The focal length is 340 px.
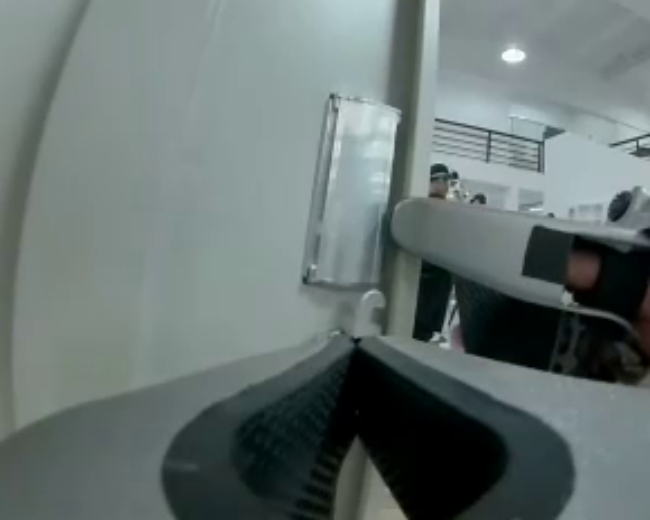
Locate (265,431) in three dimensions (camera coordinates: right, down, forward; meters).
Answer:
(-0.013, 0.039, 0.076)

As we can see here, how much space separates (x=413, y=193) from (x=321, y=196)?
0.043m

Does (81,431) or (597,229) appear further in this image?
(597,229)

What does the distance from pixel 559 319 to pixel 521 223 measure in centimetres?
6.5

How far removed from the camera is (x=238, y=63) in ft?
0.396

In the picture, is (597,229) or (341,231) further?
(341,231)

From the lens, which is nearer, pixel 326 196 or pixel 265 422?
pixel 265 422

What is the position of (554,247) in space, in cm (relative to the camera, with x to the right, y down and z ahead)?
(8.2, -0.1, 10.8)

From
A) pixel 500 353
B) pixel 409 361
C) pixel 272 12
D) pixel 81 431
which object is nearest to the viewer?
pixel 81 431

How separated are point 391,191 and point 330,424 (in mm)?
102

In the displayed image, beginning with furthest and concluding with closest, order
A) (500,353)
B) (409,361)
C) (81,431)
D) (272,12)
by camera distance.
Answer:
(500,353) > (272,12) > (409,361) > (81,431)

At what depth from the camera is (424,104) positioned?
5.88 inches

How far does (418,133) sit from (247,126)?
80 mm

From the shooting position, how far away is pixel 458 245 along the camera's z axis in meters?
0.128

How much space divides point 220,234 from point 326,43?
3.88 inches

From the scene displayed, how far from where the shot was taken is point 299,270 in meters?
0.148

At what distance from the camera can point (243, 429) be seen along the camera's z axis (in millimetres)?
69

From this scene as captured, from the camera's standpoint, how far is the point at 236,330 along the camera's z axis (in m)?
0.144

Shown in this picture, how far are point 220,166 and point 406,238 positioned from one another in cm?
8.3

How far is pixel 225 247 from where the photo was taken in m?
0.138

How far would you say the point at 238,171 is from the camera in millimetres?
135

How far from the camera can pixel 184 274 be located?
13.3cm

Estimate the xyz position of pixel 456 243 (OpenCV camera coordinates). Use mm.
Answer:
(51, -5, 128)
